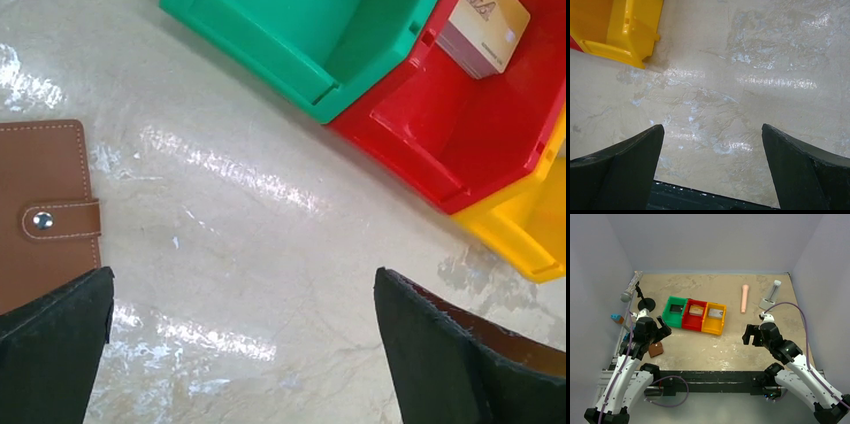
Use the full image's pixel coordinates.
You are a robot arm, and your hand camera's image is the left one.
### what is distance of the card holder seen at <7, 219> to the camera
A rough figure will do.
Looks like 226 millimeters.

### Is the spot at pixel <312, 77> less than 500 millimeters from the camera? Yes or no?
Yes.

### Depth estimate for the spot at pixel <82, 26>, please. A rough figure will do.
I'd estimate 244 millimeters.

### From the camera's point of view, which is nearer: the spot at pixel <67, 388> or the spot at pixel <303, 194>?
The spot at pixel <67, 388> sits closer.

